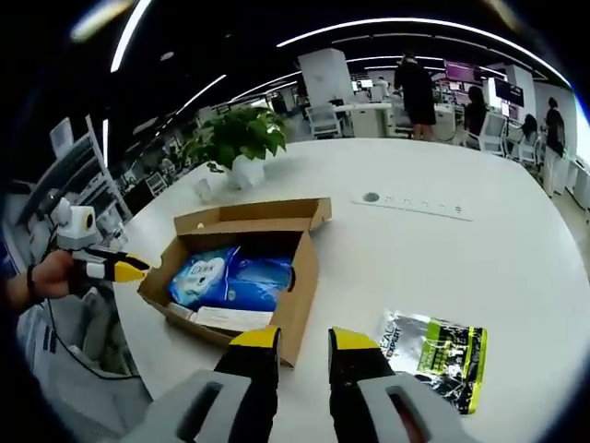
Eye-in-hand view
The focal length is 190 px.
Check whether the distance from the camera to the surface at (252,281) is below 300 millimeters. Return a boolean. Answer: True
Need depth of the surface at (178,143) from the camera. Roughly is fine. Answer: 4603 millimeters
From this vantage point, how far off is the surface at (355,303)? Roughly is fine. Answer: 252 millimeters
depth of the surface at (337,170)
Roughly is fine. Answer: 609 millimeters
